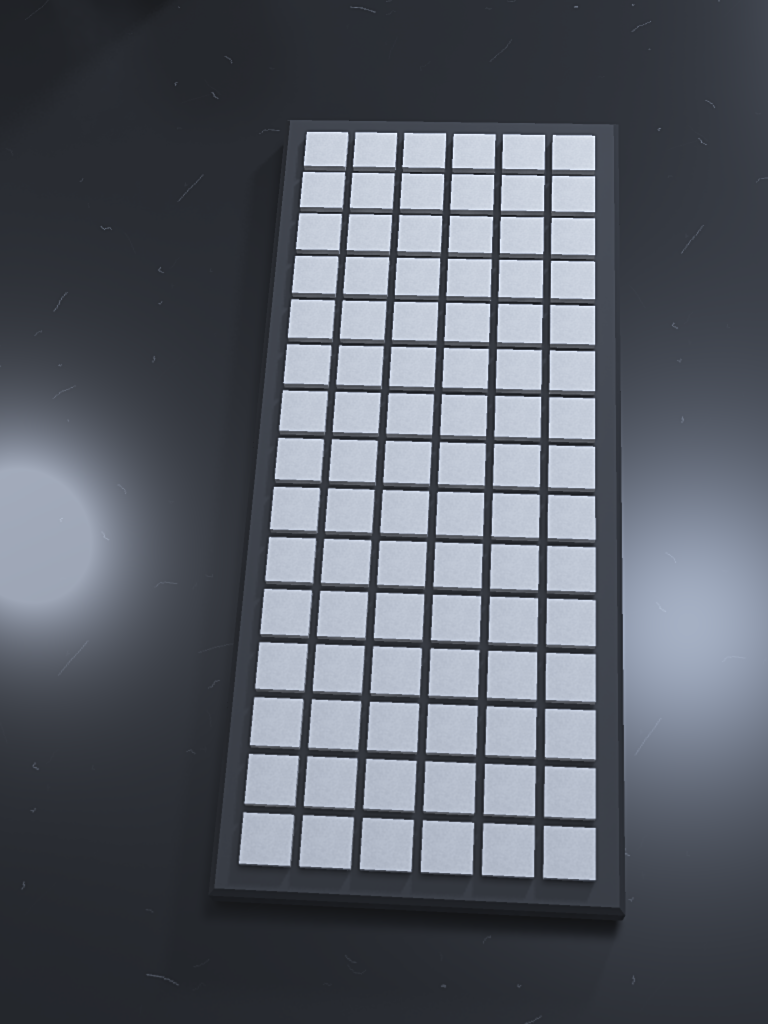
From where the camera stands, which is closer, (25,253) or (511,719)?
(511,719)

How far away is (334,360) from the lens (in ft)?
1.800

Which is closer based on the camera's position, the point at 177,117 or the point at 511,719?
the point at 511,719

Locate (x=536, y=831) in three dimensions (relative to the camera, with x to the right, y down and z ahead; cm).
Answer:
(4.8, 10.1, 47.6)

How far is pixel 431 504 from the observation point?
0.523 metres

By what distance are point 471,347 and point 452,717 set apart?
139 millimetres

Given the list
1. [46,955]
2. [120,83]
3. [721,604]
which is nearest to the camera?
[46,955]

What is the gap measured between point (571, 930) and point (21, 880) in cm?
17.8

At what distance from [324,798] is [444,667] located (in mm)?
58

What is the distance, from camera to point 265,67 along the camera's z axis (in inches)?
24.50

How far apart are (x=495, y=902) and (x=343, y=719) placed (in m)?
0.075

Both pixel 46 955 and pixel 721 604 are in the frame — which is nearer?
pixel 46 955

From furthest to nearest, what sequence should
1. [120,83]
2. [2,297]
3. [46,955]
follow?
[120,83] → [2,297] → [46,955]

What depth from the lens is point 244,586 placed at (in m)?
0.515

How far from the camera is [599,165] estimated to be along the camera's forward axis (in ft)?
1.895

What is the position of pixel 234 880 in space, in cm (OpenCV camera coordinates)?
(-4.7, 11.6, 47.4)

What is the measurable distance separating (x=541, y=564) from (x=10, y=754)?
19.0cm

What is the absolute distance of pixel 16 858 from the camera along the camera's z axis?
49.5cm

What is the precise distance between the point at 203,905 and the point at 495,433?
18.7 centimetres

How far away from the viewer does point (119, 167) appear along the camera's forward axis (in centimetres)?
60.5

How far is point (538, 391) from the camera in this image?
0.538 metres

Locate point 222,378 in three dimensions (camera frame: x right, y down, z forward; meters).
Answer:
(-0.060, -0.050, 0.564)

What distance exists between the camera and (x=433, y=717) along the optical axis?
49.0cm
